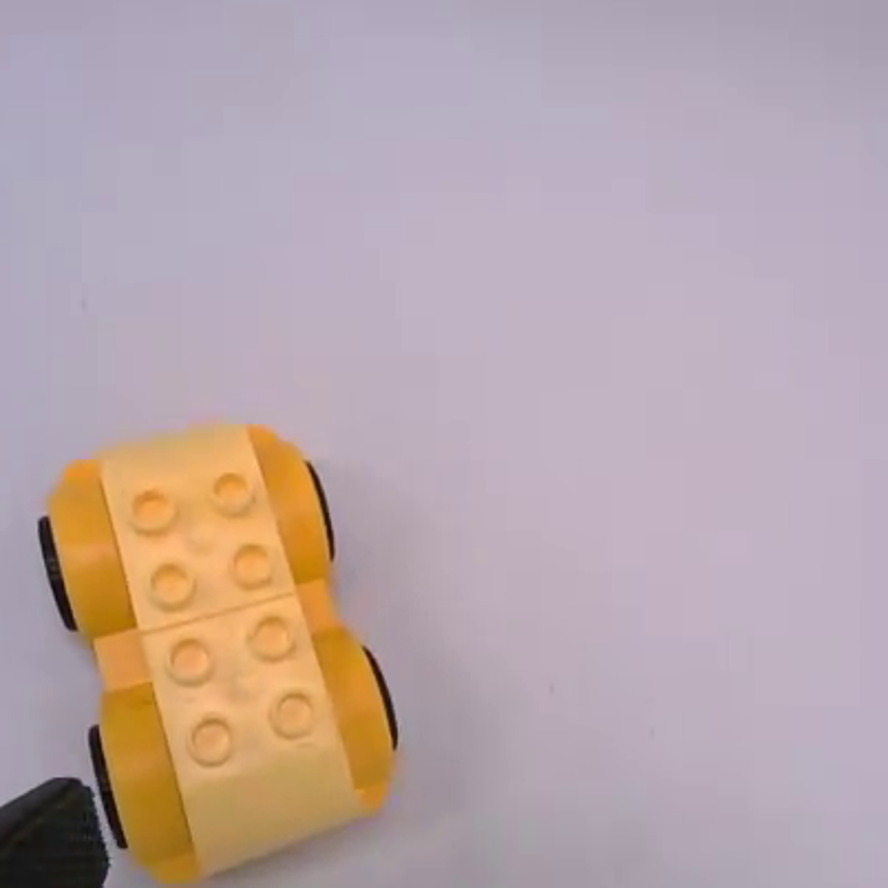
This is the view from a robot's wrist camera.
Next: overall length of the yellow car at x=230, y=650.
The estimated length of the yellow car at x=230, y=650 is 9 centimetres.

What gripper opening do I need for the yellow car at x=230, y=650?
The yellow car at x=230, y=650 is roughly 5 centimetres across.

How far does the camera sit from the yellow car at x=230, y=650?
Seen from the camera, the yellow car at x=230, y=650 lies at a depth of 17 centimetres.

